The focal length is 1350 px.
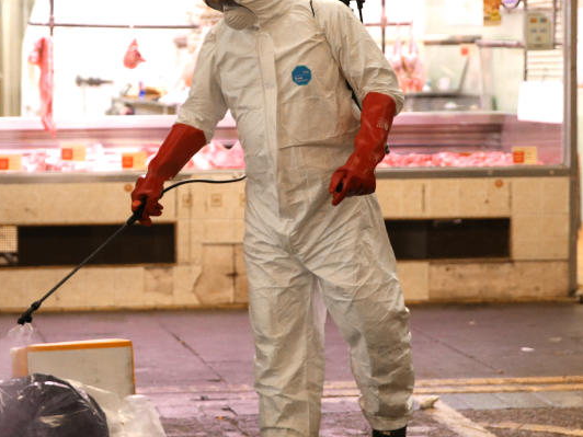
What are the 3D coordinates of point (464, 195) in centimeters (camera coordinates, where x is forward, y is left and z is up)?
(868, -110, 15)

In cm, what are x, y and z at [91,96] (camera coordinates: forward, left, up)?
(943, 140, 85)

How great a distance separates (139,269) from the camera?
8354 millimetres

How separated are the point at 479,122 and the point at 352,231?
183 inches

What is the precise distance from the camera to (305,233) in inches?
196

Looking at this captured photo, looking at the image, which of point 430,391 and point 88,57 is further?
point 88,57

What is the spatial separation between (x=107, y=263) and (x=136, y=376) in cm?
190

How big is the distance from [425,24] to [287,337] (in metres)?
5.26

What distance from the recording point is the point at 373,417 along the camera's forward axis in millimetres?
5054

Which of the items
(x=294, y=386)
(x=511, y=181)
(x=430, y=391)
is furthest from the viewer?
(x=511, y=181)

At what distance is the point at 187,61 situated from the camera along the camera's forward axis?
9.35 m

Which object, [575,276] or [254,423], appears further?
[575,276]

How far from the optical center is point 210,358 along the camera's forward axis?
701 centimetres

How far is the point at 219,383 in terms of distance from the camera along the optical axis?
6453 mm

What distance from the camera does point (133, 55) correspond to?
9.43m

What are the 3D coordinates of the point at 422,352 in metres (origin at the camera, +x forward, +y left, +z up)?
(7.24, -0.69, -0.71)

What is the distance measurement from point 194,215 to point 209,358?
1.57 m

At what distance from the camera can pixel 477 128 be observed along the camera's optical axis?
941cm

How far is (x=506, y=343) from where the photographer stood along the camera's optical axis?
294 inches

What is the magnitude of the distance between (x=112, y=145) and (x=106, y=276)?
1016mm

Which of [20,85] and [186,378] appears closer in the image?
[186,378]

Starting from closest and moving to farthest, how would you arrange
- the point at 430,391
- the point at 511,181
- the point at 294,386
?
the point at 294,386, the point at 430,391, the point at 511,181

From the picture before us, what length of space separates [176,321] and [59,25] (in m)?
2.26
